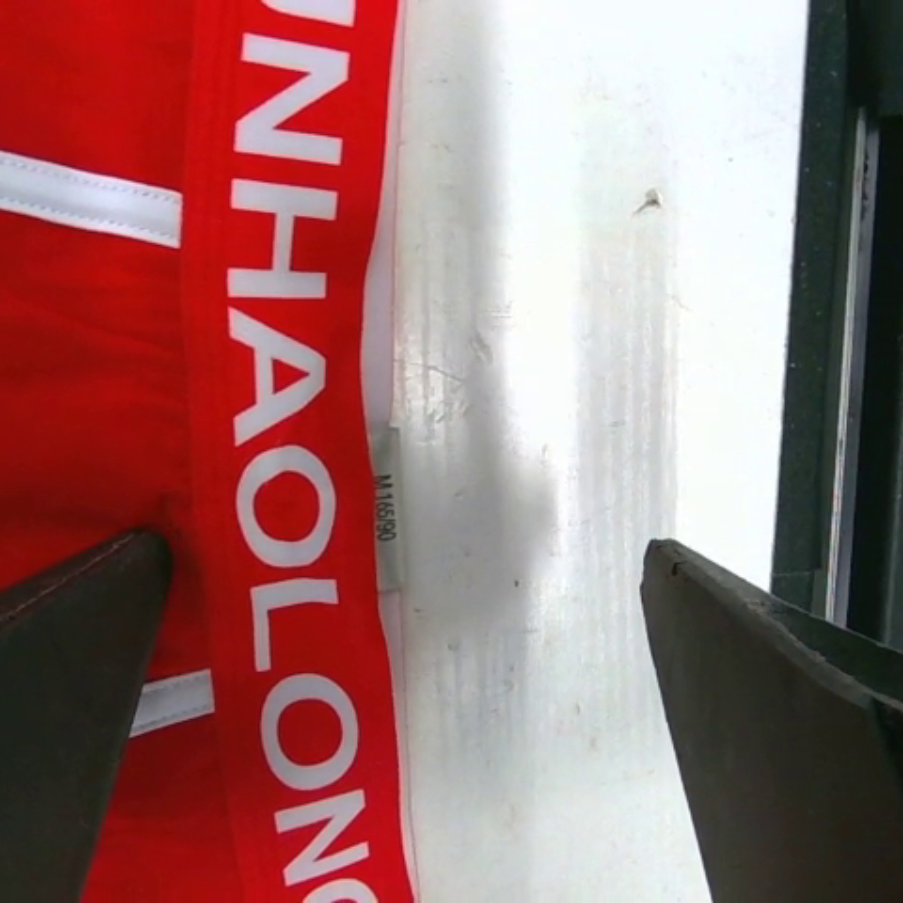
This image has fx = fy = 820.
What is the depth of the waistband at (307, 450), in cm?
15.3
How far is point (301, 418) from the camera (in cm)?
15.2
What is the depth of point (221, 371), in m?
0.147
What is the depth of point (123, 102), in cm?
13.7
